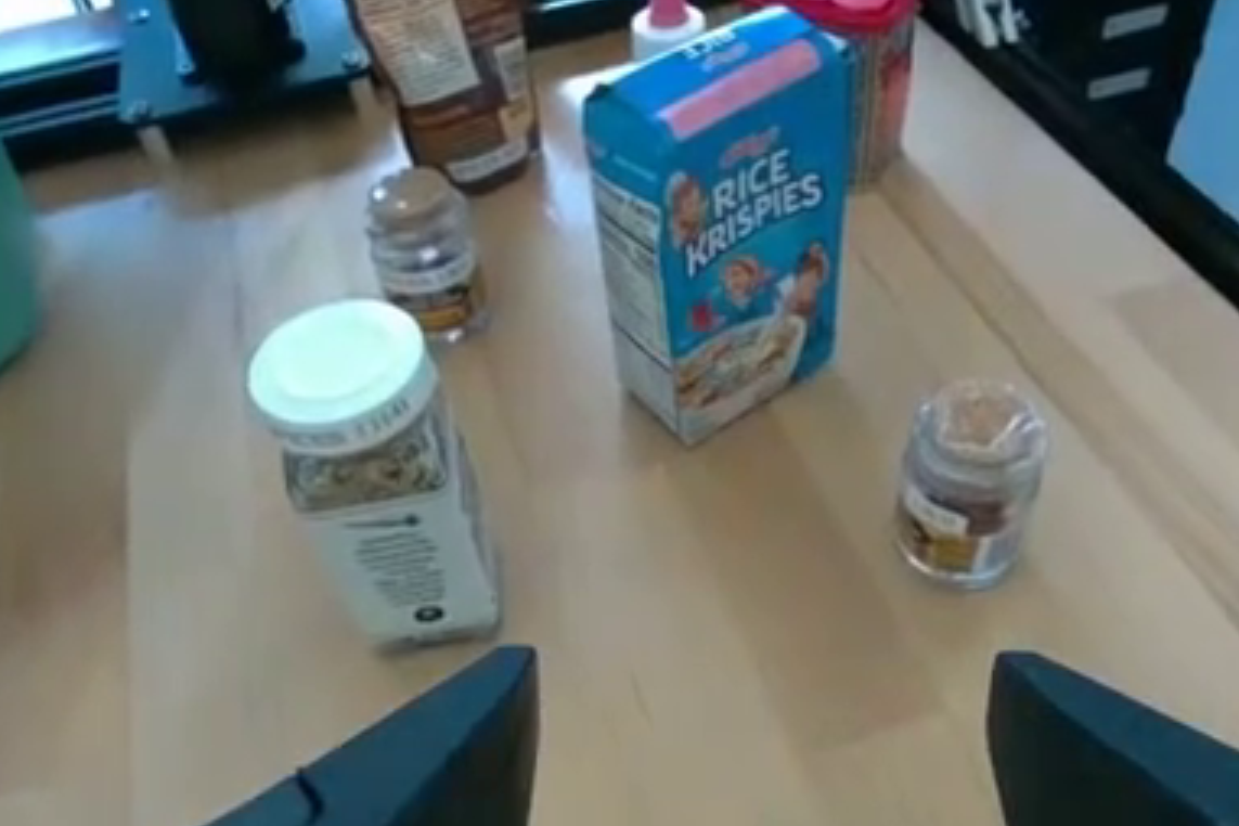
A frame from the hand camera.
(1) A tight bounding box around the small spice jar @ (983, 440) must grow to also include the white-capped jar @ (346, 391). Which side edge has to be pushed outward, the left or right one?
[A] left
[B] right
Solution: [A] left
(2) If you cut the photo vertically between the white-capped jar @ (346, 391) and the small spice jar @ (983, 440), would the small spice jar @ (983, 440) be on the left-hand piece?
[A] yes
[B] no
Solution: [B] no
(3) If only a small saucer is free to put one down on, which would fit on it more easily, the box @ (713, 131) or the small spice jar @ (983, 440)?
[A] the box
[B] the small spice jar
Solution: [B] the small spice jar
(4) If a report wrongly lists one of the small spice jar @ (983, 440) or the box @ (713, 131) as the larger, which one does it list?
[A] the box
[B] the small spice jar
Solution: [B] the small spice jar
